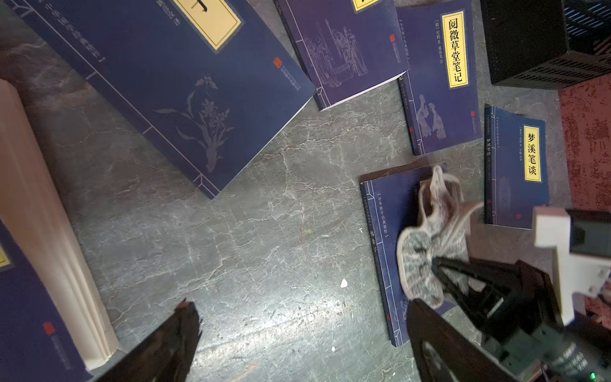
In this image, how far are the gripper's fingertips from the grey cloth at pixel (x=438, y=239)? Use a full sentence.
Measured from the fingertips, the grey cloth is 21.5cm away.
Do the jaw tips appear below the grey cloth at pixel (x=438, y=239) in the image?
Yes.
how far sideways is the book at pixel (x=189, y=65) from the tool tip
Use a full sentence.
The TCP must translate sideways to align with the book at pixel (x=189, y=65), by 9.3cm left.
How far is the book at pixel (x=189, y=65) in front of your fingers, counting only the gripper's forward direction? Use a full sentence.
In the pointing direction, the distance still to close between the jaws and the book at pixel (x=189, y=65) is 13.8cm.
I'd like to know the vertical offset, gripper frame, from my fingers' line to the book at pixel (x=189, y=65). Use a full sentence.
For the arm to point straight at the book at pixel (x=189, y=65), its up/down shift in the gripper's own frame is 9.3cm up.
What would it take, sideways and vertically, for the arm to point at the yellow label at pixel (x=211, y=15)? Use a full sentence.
Centering the claw on the yellow label at pixel (x=211, y=15) means moving it 7.5cm left and 12.8cm up.
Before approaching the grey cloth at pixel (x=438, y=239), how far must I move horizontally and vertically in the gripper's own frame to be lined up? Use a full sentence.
The sideways and vertical offset from the gripper's axis to the grey cloth at pixel (x=438, y=239) is 15.4cm right and 7.0cm down.
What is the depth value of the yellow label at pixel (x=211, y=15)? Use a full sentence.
The estimated depth of the yellow label at pixel (x=211, y=15) from the camera is 17.4cm.
